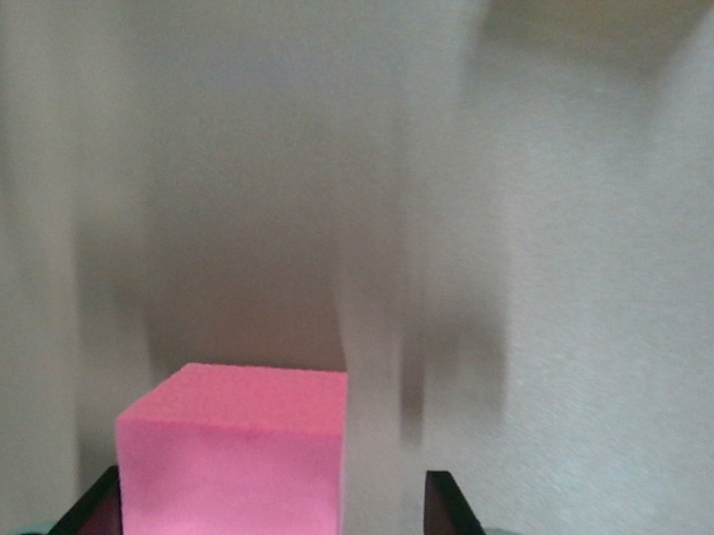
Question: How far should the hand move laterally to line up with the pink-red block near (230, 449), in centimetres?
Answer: Roughly 1.1cm left for the pink-red block near (230, 449).

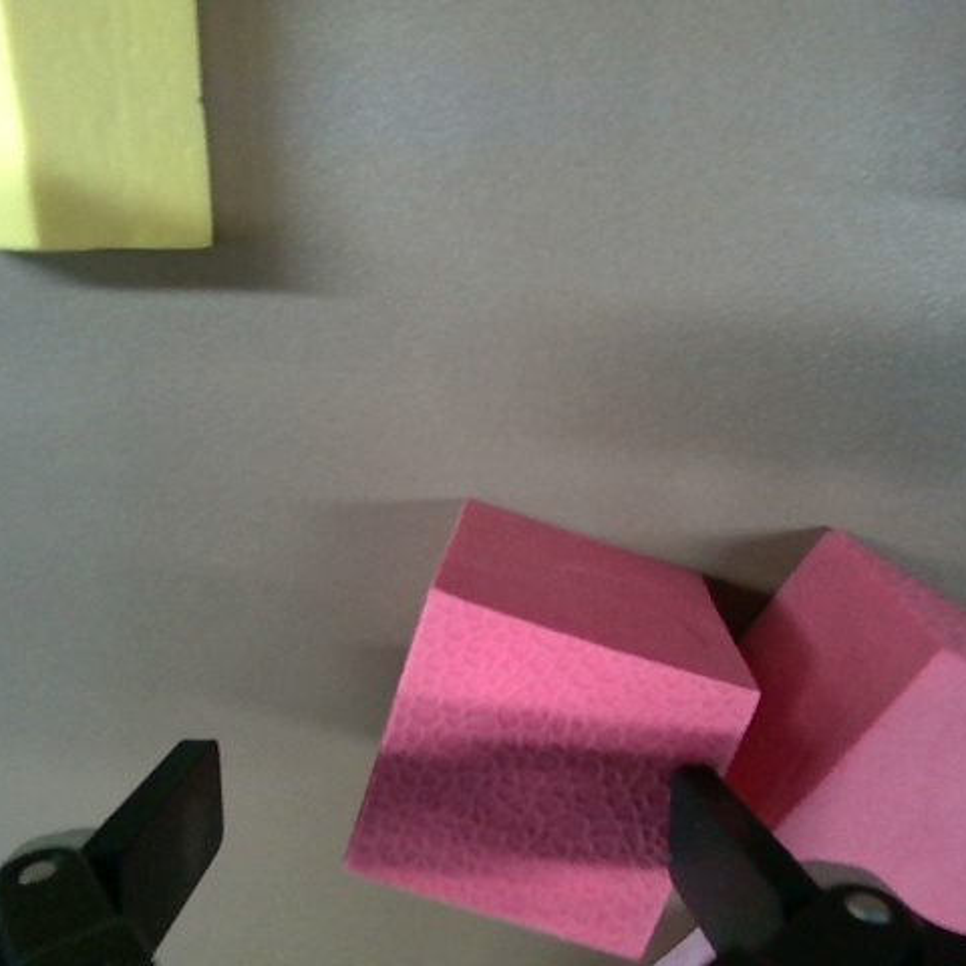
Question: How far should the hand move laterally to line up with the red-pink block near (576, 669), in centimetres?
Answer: Roughly 2.4cm right for the red-pink block near (576, 669).

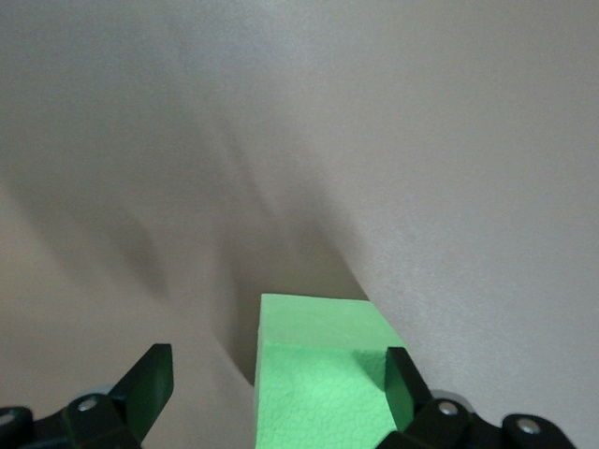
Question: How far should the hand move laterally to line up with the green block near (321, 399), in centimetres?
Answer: Roughly 1.8cm right for the green block near (321, 399).

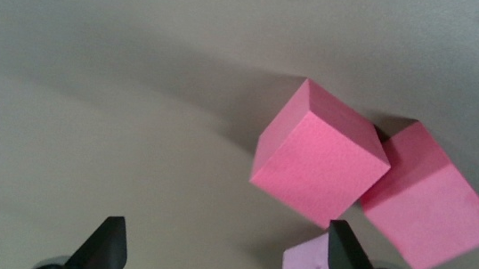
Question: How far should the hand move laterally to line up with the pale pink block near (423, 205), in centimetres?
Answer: Roughly 11.3cm right for the pale pink block near (423, 205).

